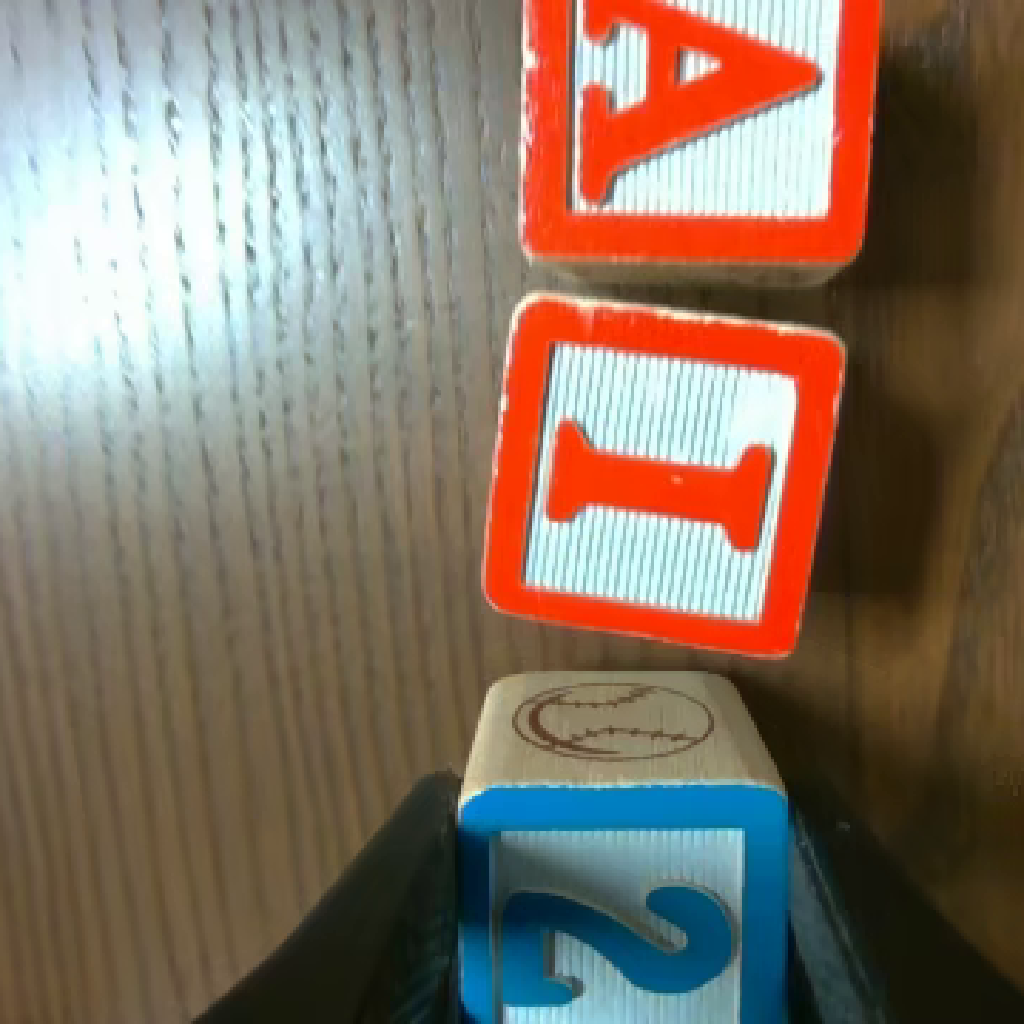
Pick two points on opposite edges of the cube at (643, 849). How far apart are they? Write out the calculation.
Actual size ≈ 2.9 cm
Edges: (459, 849), (786, 849)
Size in pixels = 786 - 459 = 327 px
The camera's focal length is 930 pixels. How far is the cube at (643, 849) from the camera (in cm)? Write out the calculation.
Distance = focal length · actual size / size in pixels = 930 · 2.9 / 327 = 8.2 cm
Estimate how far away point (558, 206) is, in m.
0.080
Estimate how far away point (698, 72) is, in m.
0.077
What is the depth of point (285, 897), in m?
0.130
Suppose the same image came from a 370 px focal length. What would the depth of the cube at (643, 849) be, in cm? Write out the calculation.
Distance = focal length · actual size / size in pixels = 370 · 2.9 / 327 = 3.3 cm
